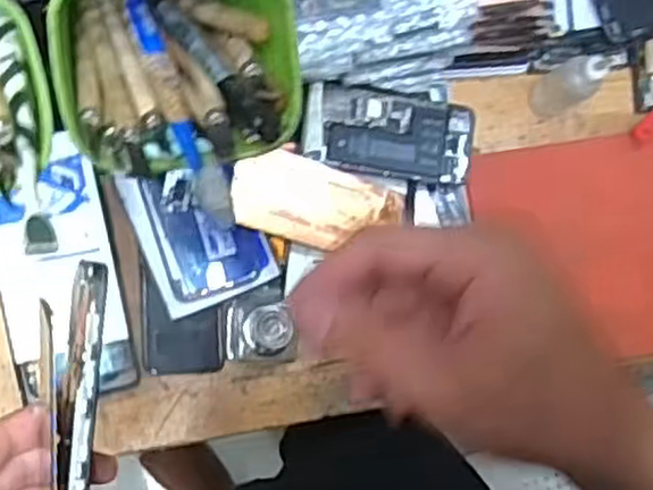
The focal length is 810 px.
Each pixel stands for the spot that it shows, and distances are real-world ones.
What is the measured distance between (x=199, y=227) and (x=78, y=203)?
10.0 centimetres

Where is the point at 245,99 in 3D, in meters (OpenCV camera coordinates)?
(-0.037, -0.063, 0.365)

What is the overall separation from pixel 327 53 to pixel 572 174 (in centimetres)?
31.6

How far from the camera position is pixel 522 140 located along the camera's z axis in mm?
772

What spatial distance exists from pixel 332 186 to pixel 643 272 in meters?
0.321

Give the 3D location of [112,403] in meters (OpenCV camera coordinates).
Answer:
(-0.183, 0.136, 0.672)

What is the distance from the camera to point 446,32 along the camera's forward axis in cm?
66.0

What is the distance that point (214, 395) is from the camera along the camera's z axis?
690 mm

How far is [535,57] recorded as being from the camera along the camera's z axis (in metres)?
0.756

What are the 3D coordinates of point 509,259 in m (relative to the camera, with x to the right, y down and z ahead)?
(0.062, 0.006, 0.289)

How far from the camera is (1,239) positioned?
2.114 ft

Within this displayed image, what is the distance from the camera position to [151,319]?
0.679 m

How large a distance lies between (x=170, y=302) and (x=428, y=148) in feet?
0.835

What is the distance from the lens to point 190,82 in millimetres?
392

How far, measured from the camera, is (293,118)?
0.378m

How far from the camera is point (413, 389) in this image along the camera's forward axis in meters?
0.287
